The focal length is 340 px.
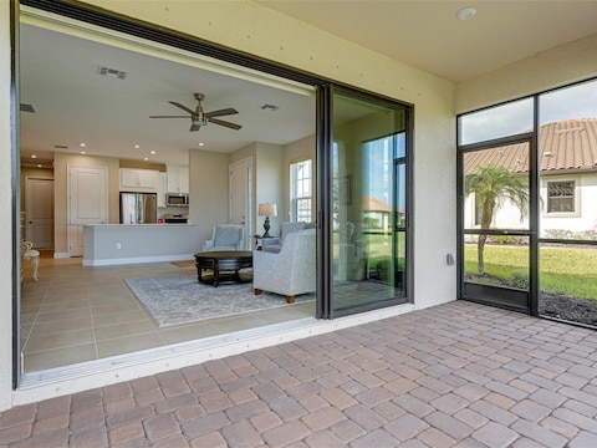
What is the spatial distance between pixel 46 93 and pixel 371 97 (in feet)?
14.8

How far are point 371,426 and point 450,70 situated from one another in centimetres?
392

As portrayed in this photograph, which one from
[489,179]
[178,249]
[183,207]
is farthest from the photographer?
[183,207]

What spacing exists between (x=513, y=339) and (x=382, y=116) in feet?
8.79

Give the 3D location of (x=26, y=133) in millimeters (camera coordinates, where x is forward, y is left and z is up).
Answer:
(7559, 5366, 1808)

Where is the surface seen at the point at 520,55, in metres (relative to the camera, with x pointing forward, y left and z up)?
(3.47, -2.43, 1.84)

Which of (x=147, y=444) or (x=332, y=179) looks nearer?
(x=147, y=444)

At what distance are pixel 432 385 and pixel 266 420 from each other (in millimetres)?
1071

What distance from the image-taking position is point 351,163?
12.1ft

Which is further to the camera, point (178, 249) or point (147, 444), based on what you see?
point (178, 249)

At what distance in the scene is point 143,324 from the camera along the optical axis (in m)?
3.48

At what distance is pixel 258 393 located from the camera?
217 centimetres

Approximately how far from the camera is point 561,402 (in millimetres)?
1850

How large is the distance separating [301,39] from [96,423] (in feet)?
10.5

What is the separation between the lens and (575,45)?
3101 mm

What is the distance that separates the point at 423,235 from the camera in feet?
13.2

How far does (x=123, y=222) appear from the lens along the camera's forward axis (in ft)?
33.6

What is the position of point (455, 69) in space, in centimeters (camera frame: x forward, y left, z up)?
(389, -189, 185)

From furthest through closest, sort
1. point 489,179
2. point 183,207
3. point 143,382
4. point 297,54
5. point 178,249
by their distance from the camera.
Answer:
1. point 183,207
2. point 178,249
3. point 489,179
4. point 297,54
5. point 143,382

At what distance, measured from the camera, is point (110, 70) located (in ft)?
14.1

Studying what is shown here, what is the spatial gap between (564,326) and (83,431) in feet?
13.0

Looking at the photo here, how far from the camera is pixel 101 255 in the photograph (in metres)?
7.96
